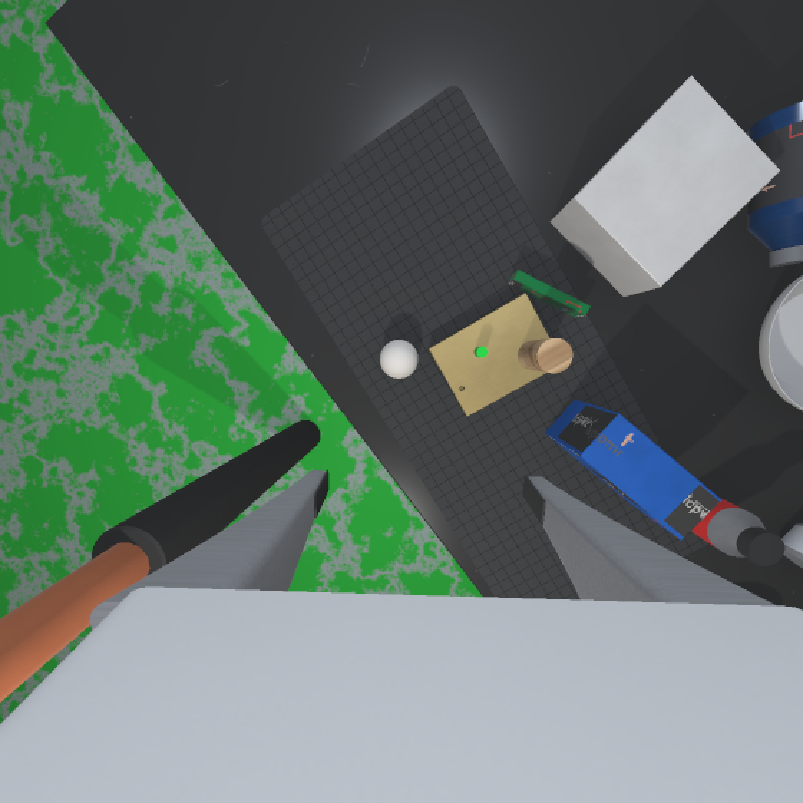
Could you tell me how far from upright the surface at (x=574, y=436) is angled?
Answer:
0 degrees
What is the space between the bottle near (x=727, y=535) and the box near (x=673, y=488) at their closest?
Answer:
0.04 m
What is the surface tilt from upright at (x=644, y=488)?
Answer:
90 degrees
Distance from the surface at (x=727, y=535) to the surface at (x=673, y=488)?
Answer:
0.09 m
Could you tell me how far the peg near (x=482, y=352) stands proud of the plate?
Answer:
0.02 m
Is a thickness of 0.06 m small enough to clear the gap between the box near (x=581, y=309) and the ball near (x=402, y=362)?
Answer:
yes
